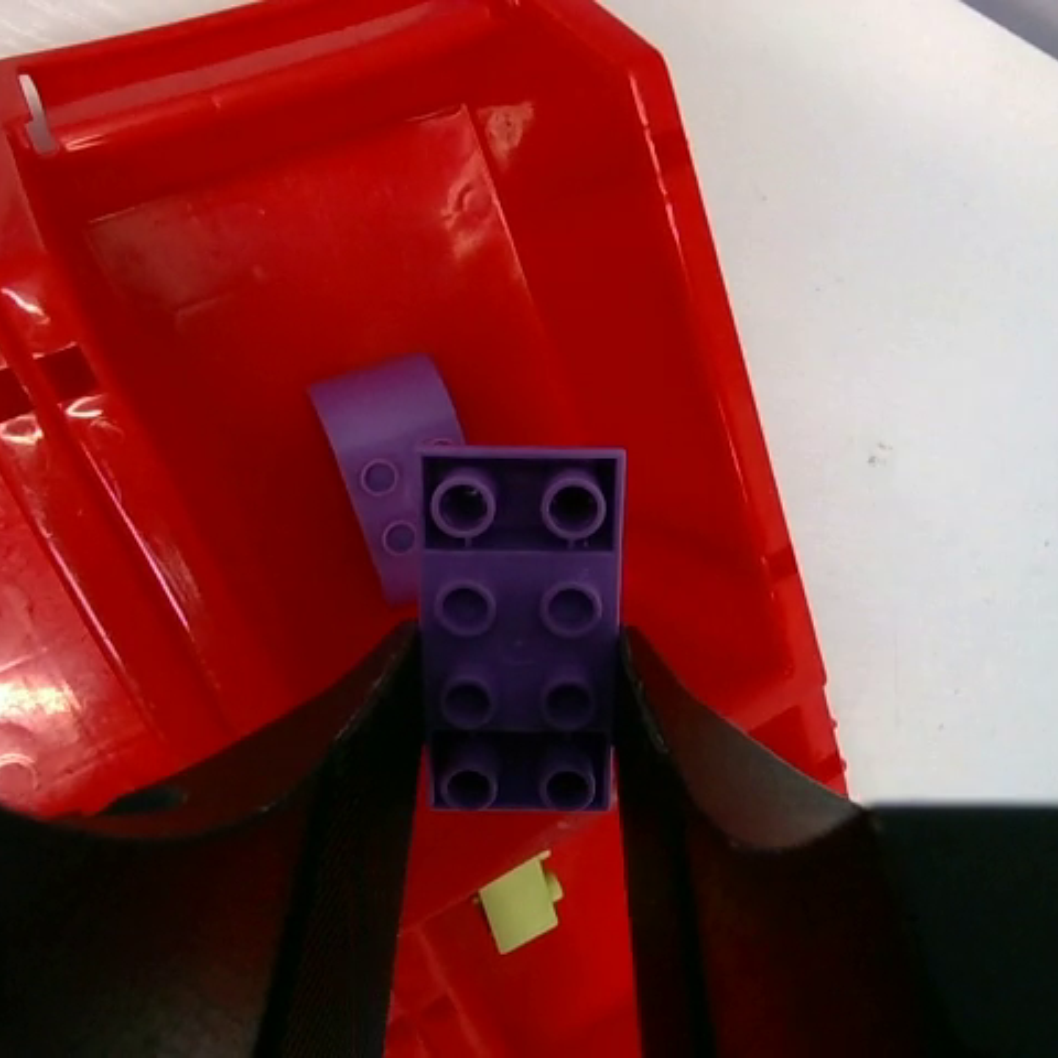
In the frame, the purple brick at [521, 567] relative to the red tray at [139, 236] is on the right.
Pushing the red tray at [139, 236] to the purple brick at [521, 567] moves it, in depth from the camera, closer
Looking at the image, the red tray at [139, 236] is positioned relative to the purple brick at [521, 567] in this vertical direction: up.
